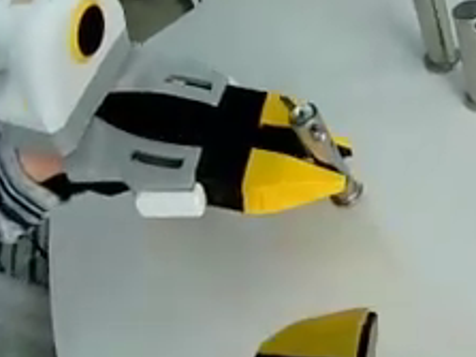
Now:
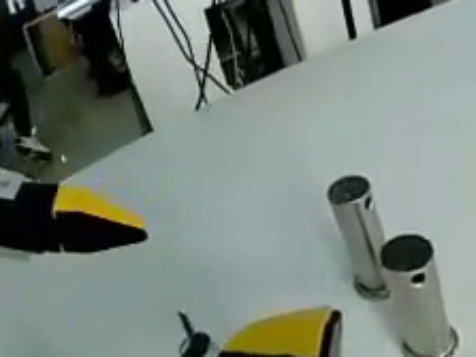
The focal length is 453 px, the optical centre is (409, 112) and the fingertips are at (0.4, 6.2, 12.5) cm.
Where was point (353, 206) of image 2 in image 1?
out of view
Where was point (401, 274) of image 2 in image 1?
[467, 22]
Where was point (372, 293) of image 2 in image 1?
[439, 68]
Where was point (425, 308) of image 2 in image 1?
out of view
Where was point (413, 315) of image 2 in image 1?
[473, 60]
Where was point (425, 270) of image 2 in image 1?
out of view
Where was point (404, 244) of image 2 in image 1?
[467, 5]
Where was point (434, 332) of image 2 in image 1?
out of view
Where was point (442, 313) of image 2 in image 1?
out of view
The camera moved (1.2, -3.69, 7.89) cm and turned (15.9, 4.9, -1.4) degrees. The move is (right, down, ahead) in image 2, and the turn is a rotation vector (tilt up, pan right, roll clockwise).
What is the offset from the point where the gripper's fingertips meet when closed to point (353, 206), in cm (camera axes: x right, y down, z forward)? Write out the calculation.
Match in image 1: out of view, so can't triangulate
Estimated depth: about 18.8 cm
Right of the camera = (x - centre x) * depth / focal length = (353 - 409) * 18.8 / 453 = -2.3 cm
Down from the camera = (y - centre y) * depth / focal length = (206 - 112) * 18.8 / 453 = 3.9 cm
Offset = (right, down, depth) - fingertips = (-2.3, 3.9, 18.8) - (0.4, 6.2, 12.5) = (-2.7, -2.3, 6.3) cm
Between the fingers? no
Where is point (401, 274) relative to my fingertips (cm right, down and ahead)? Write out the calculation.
Match in image 1: (467, 22)
Lens distortion: too large to triangulate
Estimated depth: about 14.8 cm
Right of the camera: about -0.3 cm
Down from the camera: about 5.5 cm
Offset = (right, down, depth) - fingertips = (-0.3, 5.5, 14.8) - (0.4, 6.2, 12.5) = (-0.7, -0.7, 2.3) cm
Between the fingers? no
